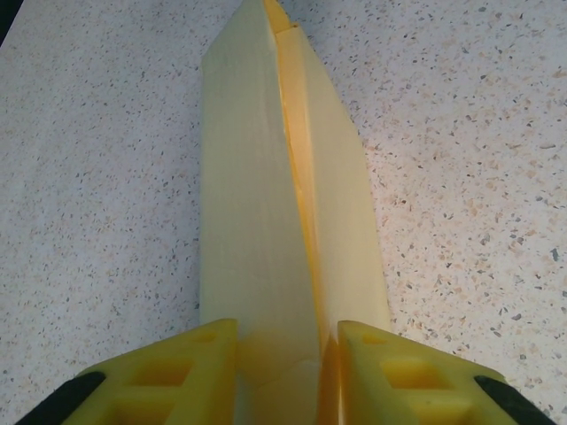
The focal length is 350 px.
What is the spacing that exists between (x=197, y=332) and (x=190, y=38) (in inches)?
11.50

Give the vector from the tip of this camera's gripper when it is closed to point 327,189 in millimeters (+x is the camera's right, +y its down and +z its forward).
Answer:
(13, -41, 20)

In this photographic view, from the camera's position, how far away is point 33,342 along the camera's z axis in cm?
27.4

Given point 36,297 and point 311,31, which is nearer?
point 311,31

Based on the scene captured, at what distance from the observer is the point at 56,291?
279 mm

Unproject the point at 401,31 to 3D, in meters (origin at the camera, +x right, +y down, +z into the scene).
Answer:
(0.076, -0.117, 0.221)

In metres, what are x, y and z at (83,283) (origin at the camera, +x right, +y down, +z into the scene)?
(-0.157, 0.057, 0.270)

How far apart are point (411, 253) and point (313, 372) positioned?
0.118 meters

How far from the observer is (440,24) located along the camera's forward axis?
21.1 cm

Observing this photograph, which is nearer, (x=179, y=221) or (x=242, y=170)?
(x=242, y=170)

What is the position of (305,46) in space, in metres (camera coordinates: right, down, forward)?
(0.008, -0.059, 0.123)

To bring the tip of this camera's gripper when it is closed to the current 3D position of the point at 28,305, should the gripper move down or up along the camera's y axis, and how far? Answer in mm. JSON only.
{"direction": "down", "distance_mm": 44}

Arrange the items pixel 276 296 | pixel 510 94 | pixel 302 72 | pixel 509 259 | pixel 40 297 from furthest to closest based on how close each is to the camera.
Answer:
pixel 40 297 > pixel 510 94 > pixel 509 259 > pixel 302 72 > pixel 276 296

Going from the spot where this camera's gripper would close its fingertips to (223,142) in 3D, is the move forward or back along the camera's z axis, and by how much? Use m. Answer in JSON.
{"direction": "forward", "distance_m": 0.020}

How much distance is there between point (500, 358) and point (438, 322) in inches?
1.12

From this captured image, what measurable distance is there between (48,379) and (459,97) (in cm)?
34.2

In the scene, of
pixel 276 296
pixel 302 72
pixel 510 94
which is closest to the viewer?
pixel 276 296

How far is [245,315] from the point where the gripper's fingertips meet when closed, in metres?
0.013

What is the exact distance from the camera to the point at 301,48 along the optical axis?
0.118 m

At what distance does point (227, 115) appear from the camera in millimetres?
116

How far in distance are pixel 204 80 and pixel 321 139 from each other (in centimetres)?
5.0

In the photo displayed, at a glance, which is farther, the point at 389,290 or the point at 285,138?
the point at 389,290

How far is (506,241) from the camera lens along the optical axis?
16.7 cm

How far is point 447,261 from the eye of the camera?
0.174 meters

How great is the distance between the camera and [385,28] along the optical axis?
0.226 m

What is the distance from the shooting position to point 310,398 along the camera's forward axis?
0.081 m

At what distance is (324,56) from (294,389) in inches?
8.64
